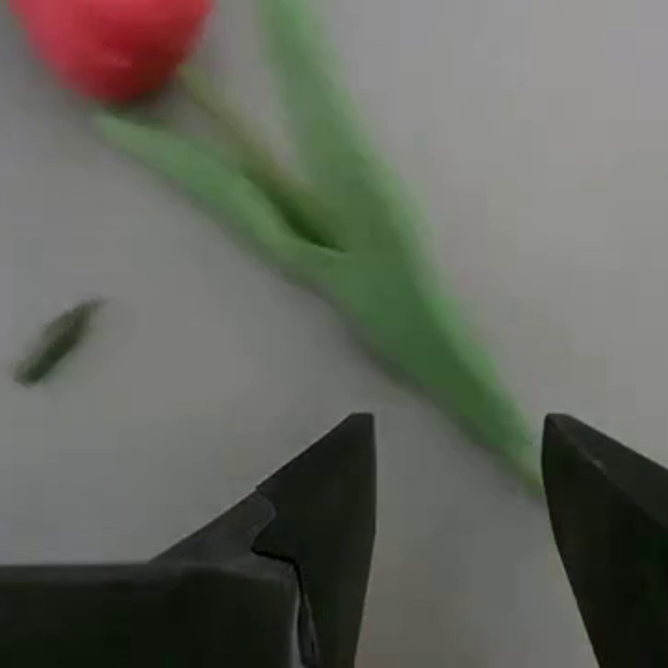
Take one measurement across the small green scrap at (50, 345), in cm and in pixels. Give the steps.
True span ≈ 2.0 cm
Edge pixels: (17, 381), (95, 299)
Span in pixels = √((95 − 17)² + (381 − 299)²) = 113 px
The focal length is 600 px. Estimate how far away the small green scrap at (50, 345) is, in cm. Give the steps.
Depth = focal length × true span ÷ span in pixels = 600 × 2.0 ÷ 113 = 10.6 cm
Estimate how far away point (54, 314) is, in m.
0.111
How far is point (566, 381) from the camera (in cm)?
14.1
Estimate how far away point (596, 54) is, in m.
0.162
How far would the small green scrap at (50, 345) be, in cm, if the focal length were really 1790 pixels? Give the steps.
Depth = focal length × true span ÷ span in pixels = 1790 × 2.0 ÷ 113 = 31.7 cm
